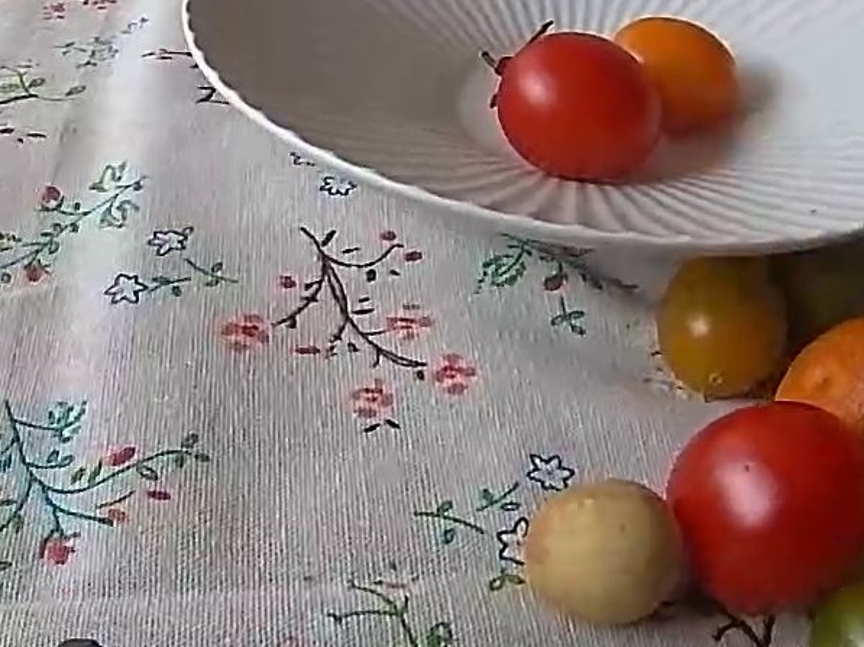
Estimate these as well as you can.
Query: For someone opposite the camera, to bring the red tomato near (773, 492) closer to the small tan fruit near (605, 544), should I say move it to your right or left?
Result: right
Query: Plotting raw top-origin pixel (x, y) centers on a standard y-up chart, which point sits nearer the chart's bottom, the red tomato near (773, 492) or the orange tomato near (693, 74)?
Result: the orange tomato
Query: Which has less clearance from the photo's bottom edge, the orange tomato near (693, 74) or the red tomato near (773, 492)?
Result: the red tomato
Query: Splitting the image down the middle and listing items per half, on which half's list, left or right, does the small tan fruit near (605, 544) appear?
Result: right
